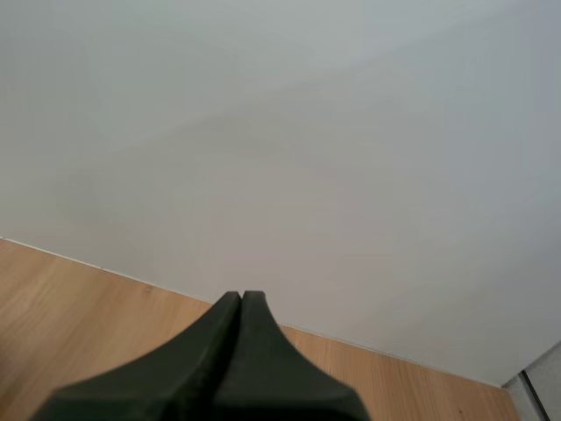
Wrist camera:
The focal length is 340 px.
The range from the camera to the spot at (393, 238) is 38 centimeters.
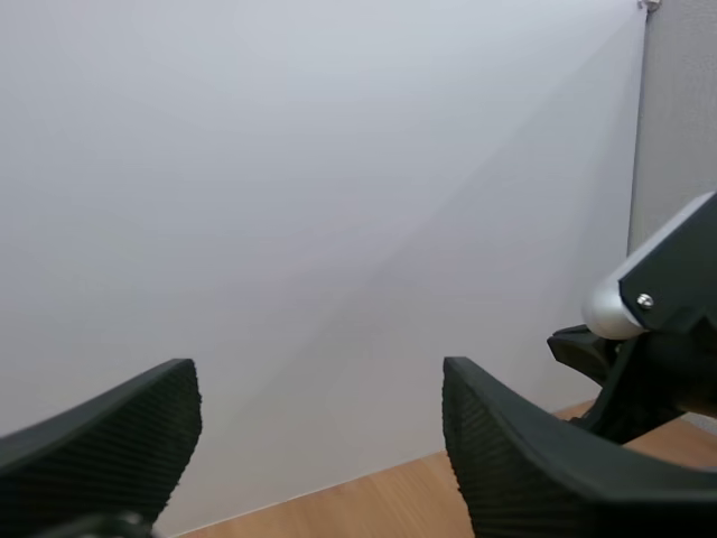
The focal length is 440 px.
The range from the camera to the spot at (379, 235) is 54 centimeters.
